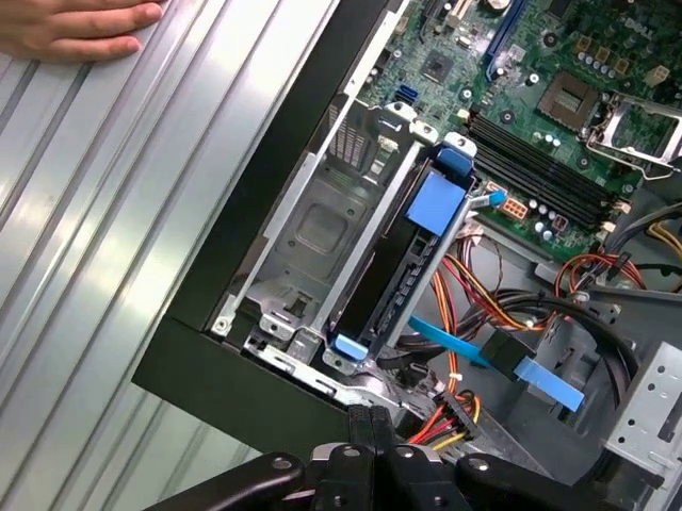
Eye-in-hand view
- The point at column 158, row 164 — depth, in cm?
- 36.0 cm
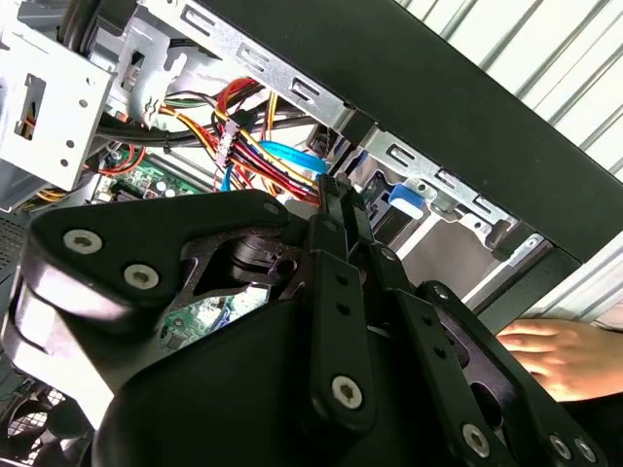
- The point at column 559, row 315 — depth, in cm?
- 42.4 cm
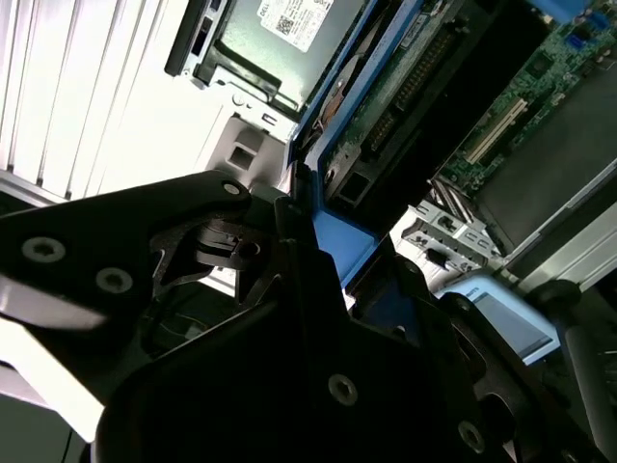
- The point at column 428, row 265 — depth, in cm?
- 56.7 cm
